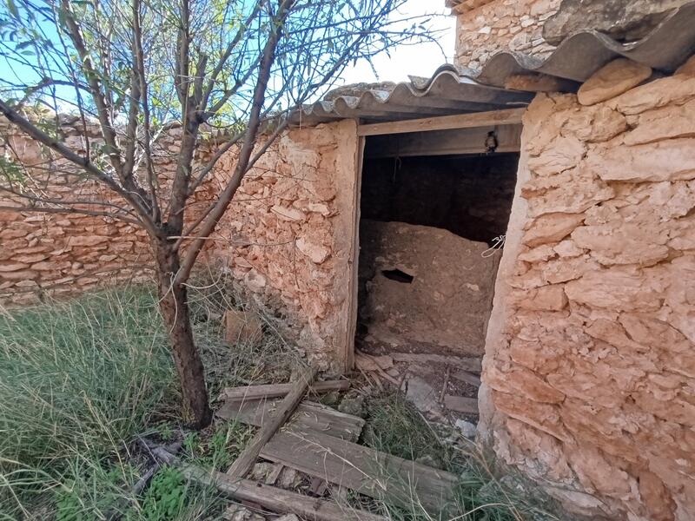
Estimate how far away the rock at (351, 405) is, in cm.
287.3
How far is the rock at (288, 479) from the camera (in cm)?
224.2
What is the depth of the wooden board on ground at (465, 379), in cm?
326.0
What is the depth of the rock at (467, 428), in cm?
259.8
